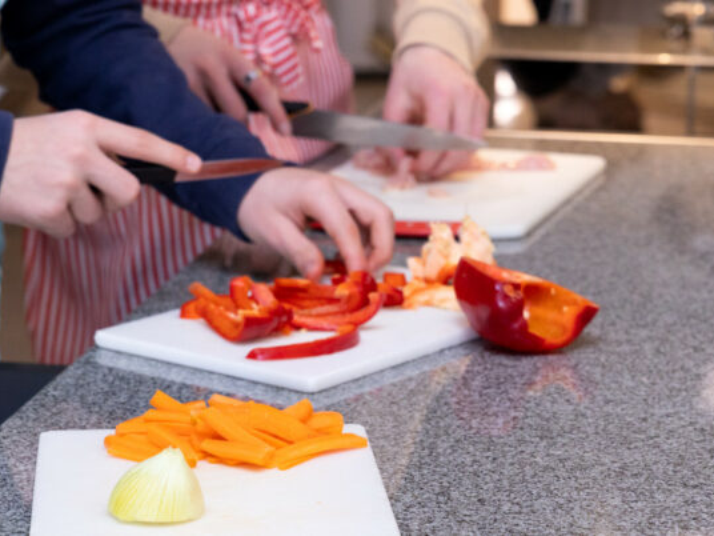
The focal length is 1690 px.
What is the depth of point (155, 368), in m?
1.209
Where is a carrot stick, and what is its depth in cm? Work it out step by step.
Location: (316, 448)
Edge pixels: (272, 458), (364, 438)
Size in the image = √((364 − 272)² + (458 − 438)²) = 94 px
True size ≈ 5.6 cm
Distance from the camera = focal length × true size / size in the image = 1690 × 5.6 / 94 = 100.7 cm
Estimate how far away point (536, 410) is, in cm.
112.8
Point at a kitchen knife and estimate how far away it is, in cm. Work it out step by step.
Location: (365, 130)
Edge pixels: (248, 108), (482, 146)
Size in the image = √((482 − 248)² + (146 − 108)²) = 237 px
True size ≈ 23.3 cm
Distance from the camera = focal length × true size / size in the image = 1690 × 23.3 / 237 = 166.1 cm
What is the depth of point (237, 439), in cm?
101.1
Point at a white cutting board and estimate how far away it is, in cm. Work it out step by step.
Location: (292, 374)
Edge pixels: (97, 344), (473, 336)
Size in the image = √((473 − 97)² + (344 − 336)²) = 376 px
True size ≈ 27.1 cm
Distance from the camera = focal length × true size / size in the image = 1690 × 27.1 / 376 = 121.8 cm
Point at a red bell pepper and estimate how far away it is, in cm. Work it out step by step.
Location: (520, 307)
Edge pixels: (454, 286), (582, 328)
Size in the image = √((582 − 454)² + (328 − 286)²) = 135 px
True size ≈ 9.6 cm
Distance from the camera = focal length × true size / size in the image = 1690 × 9.6 / 135 = 120.2 cm
